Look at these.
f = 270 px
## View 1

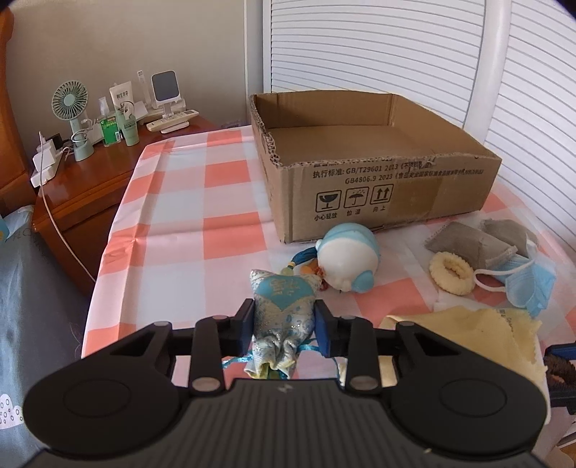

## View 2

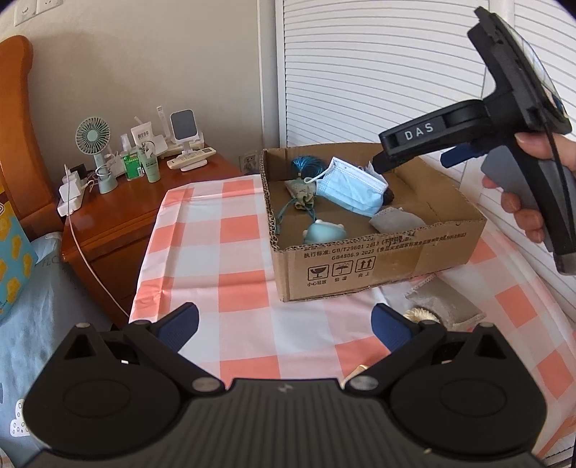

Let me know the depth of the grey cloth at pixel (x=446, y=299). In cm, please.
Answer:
25.1 centimetres.
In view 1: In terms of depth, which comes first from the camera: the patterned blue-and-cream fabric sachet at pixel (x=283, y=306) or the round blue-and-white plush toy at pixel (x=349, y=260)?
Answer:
That would be the patterned blue-and-cream fabric sachet.
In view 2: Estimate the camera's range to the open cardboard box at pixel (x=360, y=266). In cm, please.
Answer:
Roughly 25.9 centimetres.
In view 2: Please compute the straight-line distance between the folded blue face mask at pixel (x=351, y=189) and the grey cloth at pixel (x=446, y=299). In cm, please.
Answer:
It comes to 18.8 centimetres.
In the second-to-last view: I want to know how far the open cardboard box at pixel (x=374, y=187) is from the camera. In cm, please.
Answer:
Approximately 20.5 centimetres.
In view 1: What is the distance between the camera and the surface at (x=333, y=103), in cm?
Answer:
Approximately 38.6 centimetres.
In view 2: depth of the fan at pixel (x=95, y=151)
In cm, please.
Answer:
I'd say 55.1 centimetres.
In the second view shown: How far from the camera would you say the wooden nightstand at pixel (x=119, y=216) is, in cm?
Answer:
51.7 centimetres or so.
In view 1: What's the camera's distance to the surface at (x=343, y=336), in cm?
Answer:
Maybe 9.7 centimetres.
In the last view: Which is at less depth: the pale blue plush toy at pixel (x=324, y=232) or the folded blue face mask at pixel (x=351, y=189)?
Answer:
The pale blue plush toy, I think.
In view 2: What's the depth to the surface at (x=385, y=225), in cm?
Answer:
It's roughly 32.7 centimetres from the lens.
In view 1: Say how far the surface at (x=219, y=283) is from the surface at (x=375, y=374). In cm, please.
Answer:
I'd say 16.1 centimetres.
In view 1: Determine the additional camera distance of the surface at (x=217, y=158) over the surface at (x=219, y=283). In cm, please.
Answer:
About 14.5 centimetres further away.
